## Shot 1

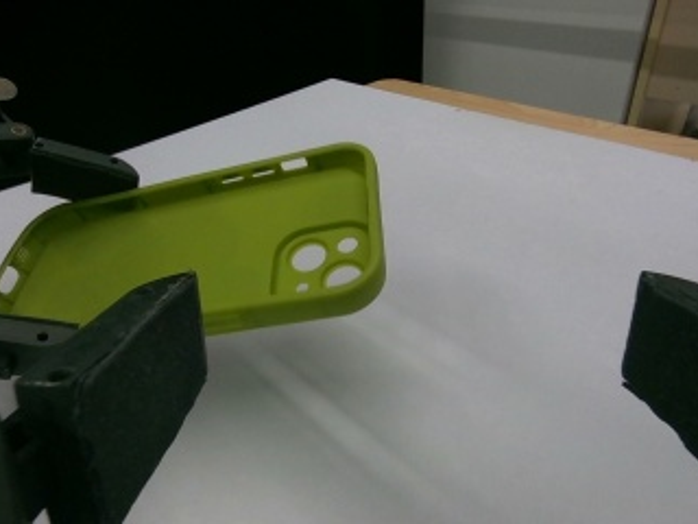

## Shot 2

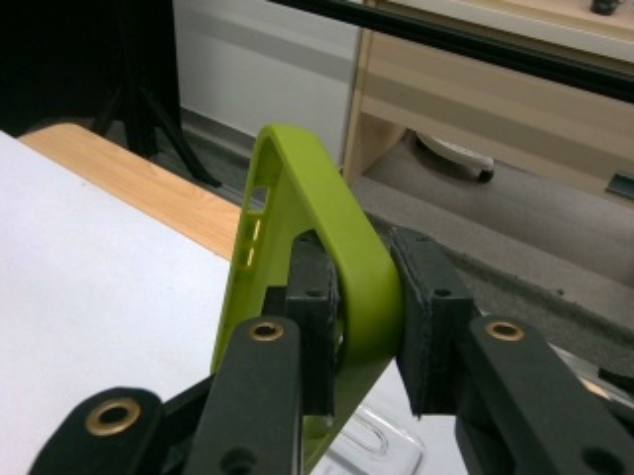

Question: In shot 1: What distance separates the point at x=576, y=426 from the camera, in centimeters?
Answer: approximately 17.7 centimetres

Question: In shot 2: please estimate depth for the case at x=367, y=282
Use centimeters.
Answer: approximately 8.6 centimetres

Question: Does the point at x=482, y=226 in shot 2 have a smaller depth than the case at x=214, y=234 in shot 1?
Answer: no

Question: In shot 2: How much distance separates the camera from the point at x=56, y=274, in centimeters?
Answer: approximately 41.1 centimetres

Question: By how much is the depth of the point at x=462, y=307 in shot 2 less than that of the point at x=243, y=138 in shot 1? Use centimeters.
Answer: 38.6 centimetres

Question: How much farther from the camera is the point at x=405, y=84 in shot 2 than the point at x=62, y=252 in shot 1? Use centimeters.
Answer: 113.1 centimetres

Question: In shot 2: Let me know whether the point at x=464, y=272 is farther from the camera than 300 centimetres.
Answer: no

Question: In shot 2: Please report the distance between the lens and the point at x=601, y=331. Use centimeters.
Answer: approximately 127.5 centimetres

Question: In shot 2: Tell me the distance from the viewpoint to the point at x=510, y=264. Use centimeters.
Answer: approximately 146.4 centimetres

